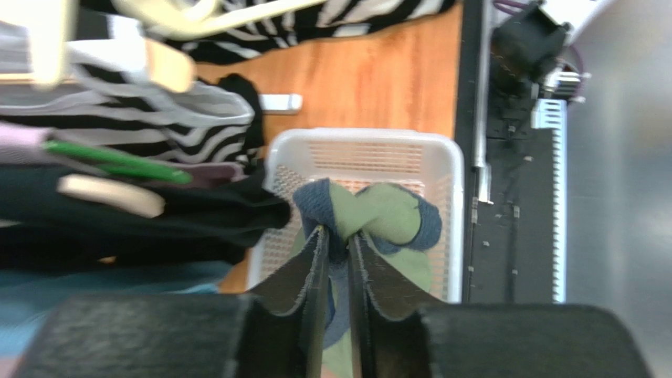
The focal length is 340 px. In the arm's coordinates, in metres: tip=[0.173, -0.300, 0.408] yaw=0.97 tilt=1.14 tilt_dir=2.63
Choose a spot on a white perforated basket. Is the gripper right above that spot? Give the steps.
White perforated basket: at (360, 156)
Going straight down, the gripper lands at: (387, 268)
Offset right in the picture ≈ -0.034 m
Offset up in the picture ≈ 0.163 m
Picture right, in the arm's axes = (cos(yaw), sin(yaw)) = (cos(0.97), sin(0.97)) = (0.565, 0.825)
Picture up, in the arm's axes = (-sin(yaw), cos(yaw)) = (-0.825, 0.565)
Move = offset right * picture right + offset up * picture up = -0.034 * (0.565, 0.825) + 0.163 * (-0.825, 0.565) = (-0.154, 0.064) m
Target = tip + move = (0.173, -0.300) + (-0.154, 0.064) = (0.019, -0.236) m
Distance to move = sqrt((-0.154)^2 + 0.064^2) = 0.167 m
Lined up (within 0.02 m)? 0.167 >= 0.02, so no
